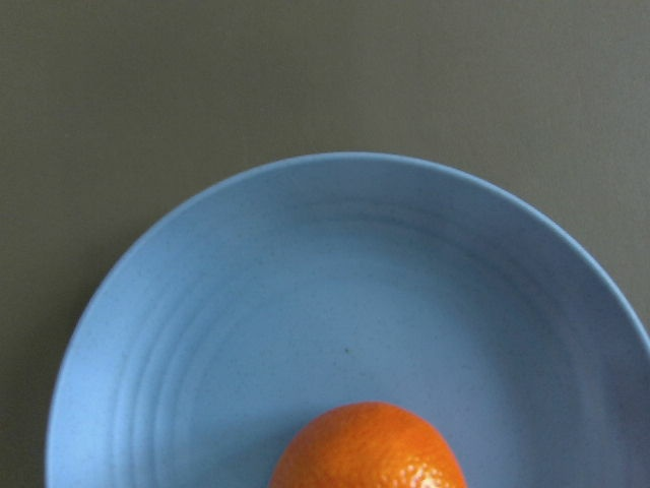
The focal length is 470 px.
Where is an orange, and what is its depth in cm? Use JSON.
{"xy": [367, 444], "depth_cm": 15.0}
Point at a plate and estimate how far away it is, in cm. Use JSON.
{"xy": [321, 282], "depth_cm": 19.8}
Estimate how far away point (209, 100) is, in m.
0.21
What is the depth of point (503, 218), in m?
0.17
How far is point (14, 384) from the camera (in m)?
0.21
